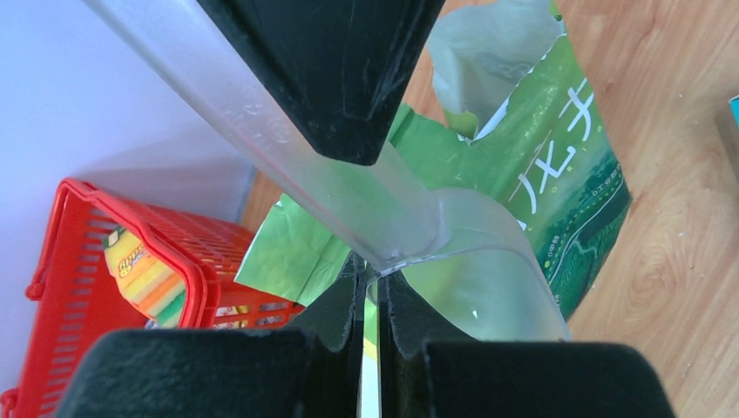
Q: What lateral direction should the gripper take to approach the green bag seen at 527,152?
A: Right
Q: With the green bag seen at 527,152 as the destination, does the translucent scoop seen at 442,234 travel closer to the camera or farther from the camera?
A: Farther
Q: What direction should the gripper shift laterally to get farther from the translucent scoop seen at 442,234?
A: Left
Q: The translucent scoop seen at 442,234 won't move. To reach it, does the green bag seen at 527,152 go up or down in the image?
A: Down
